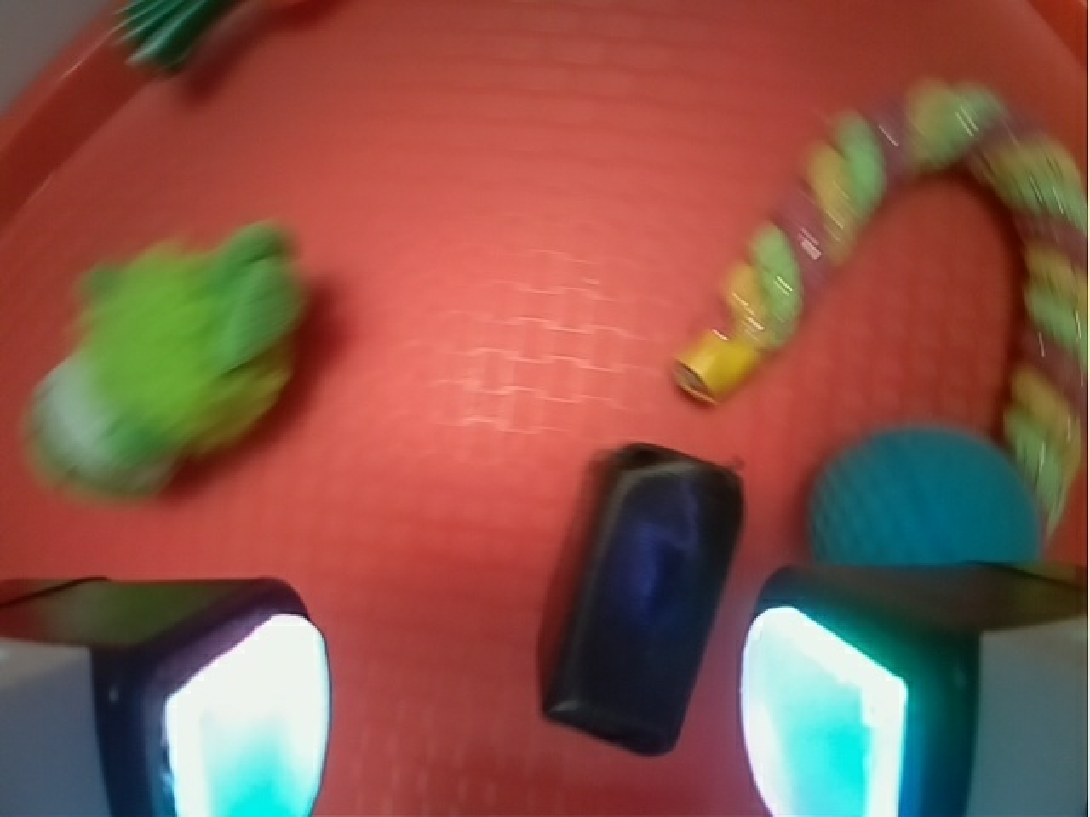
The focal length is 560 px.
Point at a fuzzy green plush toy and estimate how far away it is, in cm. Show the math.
Location: (179, 361)
Opposite edges: (134, 258), (190, 455)
Apparent span = sqrt((190 - 134)**2 + (455 - 258)**2) = 205 px
Actual span ~ 4.4 cm
Distance from the camera = focal length * actual span / apparent span = 560 * 4.4 / 205 = 12.0 cm
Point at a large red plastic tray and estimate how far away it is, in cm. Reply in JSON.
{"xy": [520, 188], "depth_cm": 13.6}
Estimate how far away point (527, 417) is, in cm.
13.3
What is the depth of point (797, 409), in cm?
12.7
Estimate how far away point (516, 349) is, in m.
0.13
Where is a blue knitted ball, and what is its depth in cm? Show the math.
Location: (925, 494)
Opposite edges: (811, 496), (1031, 496)
Apparent span = 1031 - 811 = 220 px
Actual span ~ 3.7 cm
Distance from the camera = focal length * actual span / apparent span = 560 * 3.7 / 220 = 9.4 cm
